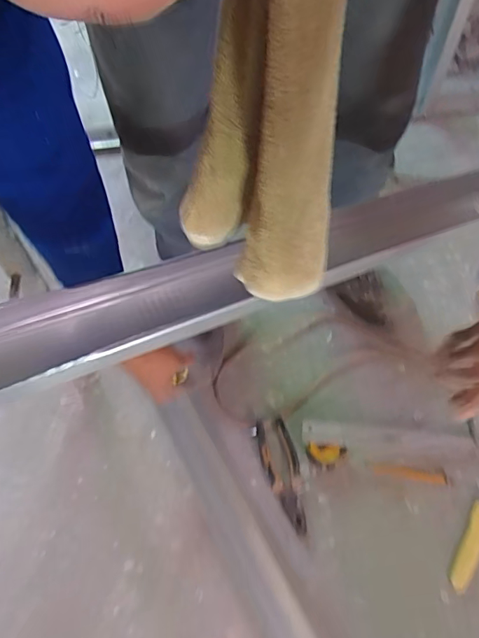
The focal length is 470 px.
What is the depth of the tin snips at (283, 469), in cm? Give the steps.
Edges: (265, 419), (304, 536)
True span: about 21.6 cm
Span in the image = sqrt((304 - 265)^2 + (536 - 419)^2) = 123 px
Depth = focal length * true span / span in the image = 470 * 21.6 / 123 = 82.5 cm
